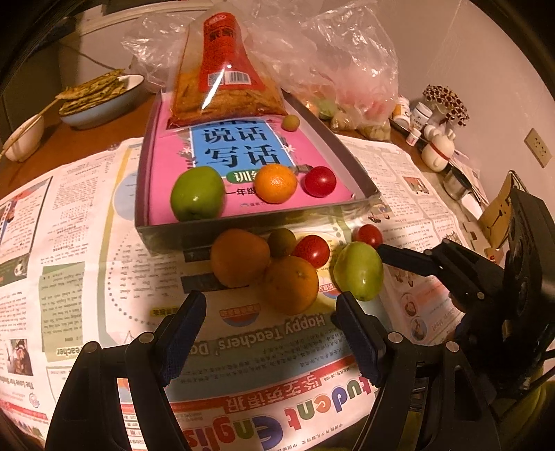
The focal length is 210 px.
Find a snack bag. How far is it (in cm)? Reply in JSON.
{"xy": [225, 73], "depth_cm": 22.2}
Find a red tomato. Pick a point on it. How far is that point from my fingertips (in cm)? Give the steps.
Where the fingertips would meet: at (272, 293), depth ≈ 13.1 cm
Red tomato: at (320, 181), depth ≈ 20.0 cm
Ahead = object depth − fingertip depth = 20.0 − 13.1 = 6.9 cm
Right of the fingertips ≈ 4.6 cm
Down from the fingertips ≈ -8.9 cm
Straight-line distance = √(ahead² + right² + down²) = √(6.9² + 4.6² + (-8.9)²) = 12.2 cm
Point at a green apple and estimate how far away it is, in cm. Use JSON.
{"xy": [358, 271], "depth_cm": 15.3}
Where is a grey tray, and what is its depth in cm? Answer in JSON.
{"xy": [249, 225], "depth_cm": 16.2}
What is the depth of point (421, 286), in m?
0.20
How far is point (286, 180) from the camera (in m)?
0.18
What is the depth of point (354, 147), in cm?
32.7
